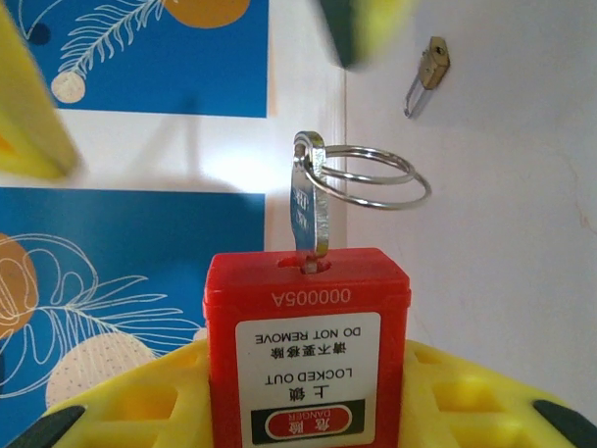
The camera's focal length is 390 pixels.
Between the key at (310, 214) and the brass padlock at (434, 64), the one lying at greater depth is the brass padlock.
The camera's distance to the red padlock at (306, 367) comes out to 0.072 metres.
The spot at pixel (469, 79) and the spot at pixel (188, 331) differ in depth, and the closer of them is the spot at pixel (469, 79).
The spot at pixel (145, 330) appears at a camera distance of 0.587 metres.
